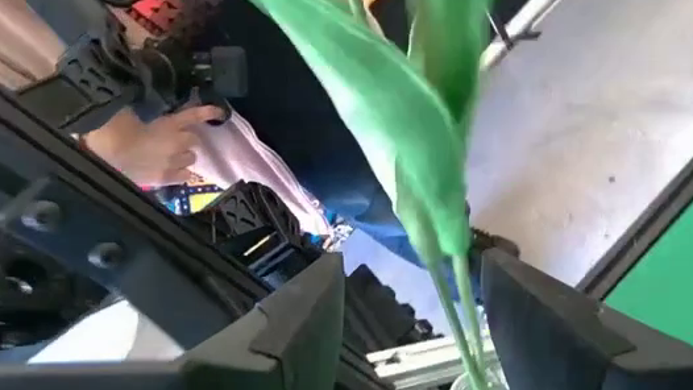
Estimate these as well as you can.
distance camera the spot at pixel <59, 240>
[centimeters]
13.1 cm.
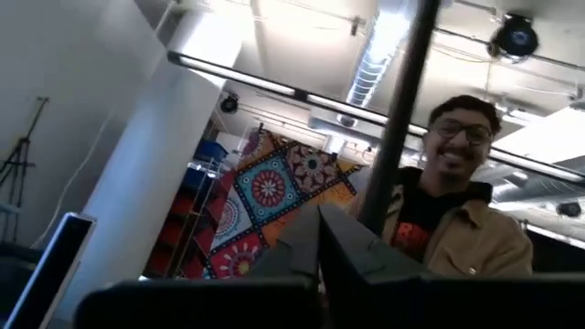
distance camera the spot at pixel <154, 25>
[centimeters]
313.8 cm.
